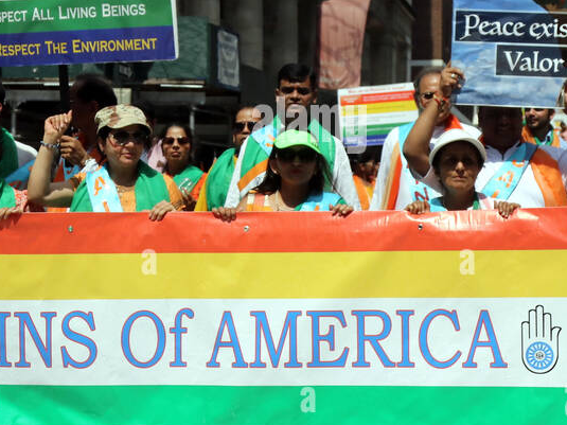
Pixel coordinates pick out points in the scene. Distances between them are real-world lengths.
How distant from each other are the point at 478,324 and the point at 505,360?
0.18m

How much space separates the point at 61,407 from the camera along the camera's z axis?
5532 mm

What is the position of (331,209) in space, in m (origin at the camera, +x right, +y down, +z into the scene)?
(0.20, -0.01, 5.46)

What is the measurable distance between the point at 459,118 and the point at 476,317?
1.22 metres

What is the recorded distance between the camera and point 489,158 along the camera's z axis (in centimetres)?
601

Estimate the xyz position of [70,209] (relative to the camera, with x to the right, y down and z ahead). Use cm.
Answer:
(-102, -2, 616)

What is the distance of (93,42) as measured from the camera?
322 inches

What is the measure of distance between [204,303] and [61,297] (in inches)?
24.9

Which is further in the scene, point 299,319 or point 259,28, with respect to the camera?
point 259,28

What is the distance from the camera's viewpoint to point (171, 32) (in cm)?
808

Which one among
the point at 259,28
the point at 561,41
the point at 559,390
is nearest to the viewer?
the point at 559,390

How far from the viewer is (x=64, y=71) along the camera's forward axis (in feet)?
29.0

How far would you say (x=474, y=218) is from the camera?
527 centimetres

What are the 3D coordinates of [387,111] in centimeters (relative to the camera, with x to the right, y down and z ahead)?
(140, -135, 1718)

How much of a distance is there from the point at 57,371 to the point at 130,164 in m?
1.04

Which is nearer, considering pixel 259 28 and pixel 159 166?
pixel 159 166

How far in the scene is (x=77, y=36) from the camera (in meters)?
8.16

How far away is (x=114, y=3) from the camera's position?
812cm

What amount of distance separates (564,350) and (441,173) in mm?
886

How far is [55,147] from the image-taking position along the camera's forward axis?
6.31 metres

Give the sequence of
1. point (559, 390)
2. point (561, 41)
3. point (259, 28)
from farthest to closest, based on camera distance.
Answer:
point (259, 28)
point (561, 41)
point (559, 390)

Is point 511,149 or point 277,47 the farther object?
point 277,47

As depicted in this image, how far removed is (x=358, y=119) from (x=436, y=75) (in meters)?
11.2
